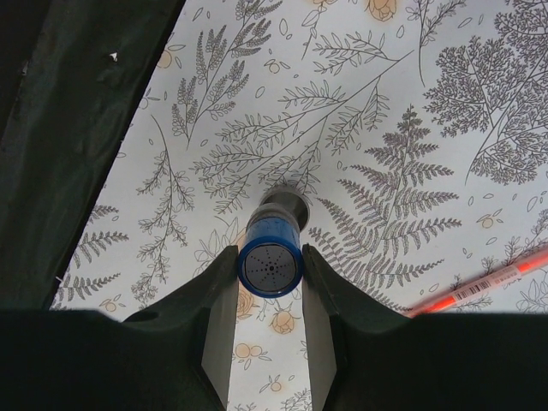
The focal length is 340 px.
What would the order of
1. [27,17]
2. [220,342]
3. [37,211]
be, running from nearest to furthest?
[220,342] → [27,17] → [37,211]

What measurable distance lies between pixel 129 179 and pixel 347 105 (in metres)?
0.148

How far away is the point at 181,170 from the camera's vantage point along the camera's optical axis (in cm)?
21.9

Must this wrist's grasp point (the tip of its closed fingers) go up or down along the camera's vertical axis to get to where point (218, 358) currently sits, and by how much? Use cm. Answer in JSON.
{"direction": "down", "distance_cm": 1.7}

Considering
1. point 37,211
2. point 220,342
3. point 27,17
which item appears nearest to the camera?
point 220,342

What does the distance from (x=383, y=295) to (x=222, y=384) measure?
7.30 inches

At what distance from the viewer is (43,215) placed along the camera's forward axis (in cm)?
22.4

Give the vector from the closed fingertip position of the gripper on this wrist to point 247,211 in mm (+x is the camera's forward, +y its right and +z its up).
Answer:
(78, -17, 17)

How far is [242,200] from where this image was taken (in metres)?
0.225

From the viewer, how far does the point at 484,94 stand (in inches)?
8.31

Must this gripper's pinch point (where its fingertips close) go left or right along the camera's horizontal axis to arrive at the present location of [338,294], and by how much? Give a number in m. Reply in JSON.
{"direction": "right", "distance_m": 0.018}

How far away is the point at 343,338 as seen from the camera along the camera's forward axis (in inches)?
1.94

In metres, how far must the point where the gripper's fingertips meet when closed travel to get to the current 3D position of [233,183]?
0.085

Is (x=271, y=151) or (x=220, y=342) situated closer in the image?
(x=220, y=342)

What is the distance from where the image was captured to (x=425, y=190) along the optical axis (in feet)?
0.742

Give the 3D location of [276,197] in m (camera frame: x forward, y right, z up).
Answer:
(0.213, 0.002, 0.007)

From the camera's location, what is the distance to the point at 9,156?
214mm

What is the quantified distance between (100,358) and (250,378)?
0.839ft

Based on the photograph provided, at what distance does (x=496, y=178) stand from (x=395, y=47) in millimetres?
111

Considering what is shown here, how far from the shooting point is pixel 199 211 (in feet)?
0.741

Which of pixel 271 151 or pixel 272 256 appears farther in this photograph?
pixel 271 151

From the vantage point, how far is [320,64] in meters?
0.205

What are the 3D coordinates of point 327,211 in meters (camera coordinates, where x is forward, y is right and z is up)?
(0.228, 0.036, -0.001)

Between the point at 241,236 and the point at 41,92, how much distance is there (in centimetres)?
15.3

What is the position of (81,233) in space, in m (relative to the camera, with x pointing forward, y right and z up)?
(0.228, -0.132, -0.016)

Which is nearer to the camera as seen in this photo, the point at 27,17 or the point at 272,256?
the point at 272,256

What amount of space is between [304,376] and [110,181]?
0.666 feet
